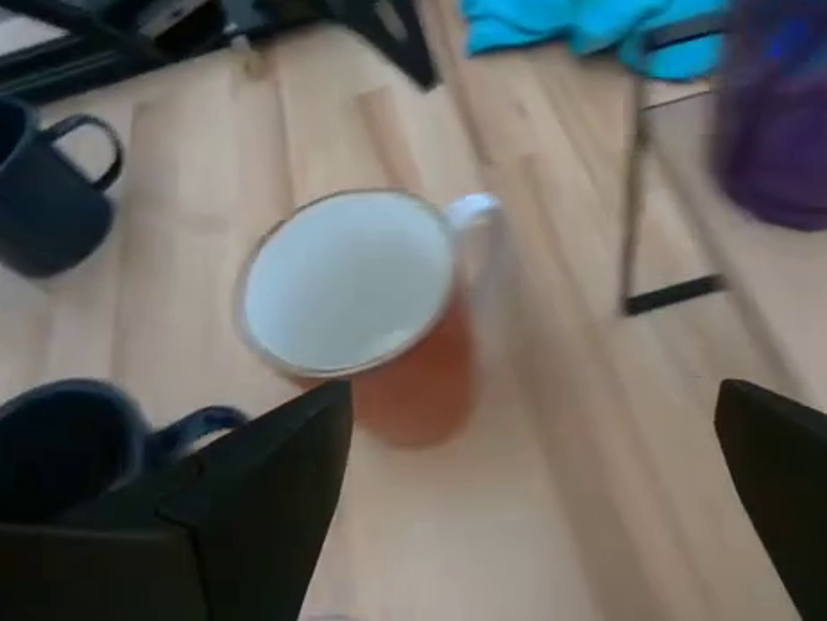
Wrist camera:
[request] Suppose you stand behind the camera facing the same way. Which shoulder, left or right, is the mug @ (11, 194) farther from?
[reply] right
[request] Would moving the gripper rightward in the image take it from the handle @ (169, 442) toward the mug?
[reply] no
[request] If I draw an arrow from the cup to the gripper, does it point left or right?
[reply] right
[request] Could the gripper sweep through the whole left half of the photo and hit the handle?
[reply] yes
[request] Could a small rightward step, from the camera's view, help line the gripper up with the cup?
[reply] no
